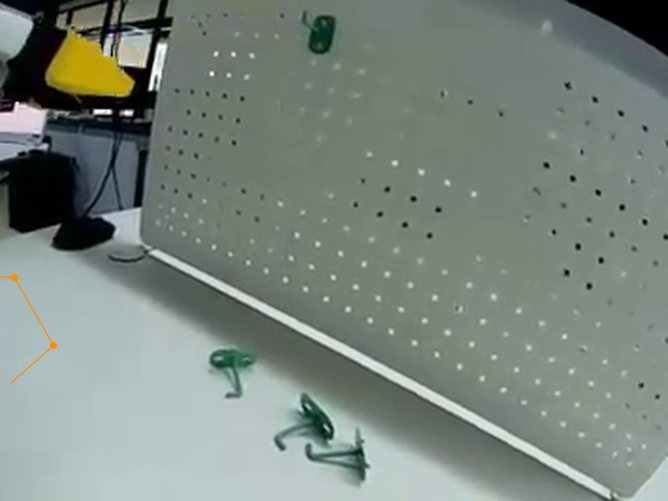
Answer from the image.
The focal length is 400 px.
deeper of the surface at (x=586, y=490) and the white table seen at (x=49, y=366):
the surface at (x=586, y=490)
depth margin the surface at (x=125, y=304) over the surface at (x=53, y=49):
9.4 in
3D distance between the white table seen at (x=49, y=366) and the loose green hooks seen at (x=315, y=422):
9.1 in
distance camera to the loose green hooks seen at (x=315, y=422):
11.6 in
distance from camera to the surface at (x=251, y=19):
15.3 in
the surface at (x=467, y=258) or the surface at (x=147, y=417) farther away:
the surface at (x=467, y=258)
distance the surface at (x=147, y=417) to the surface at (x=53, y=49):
10.0 in
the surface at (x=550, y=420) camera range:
13.1 in
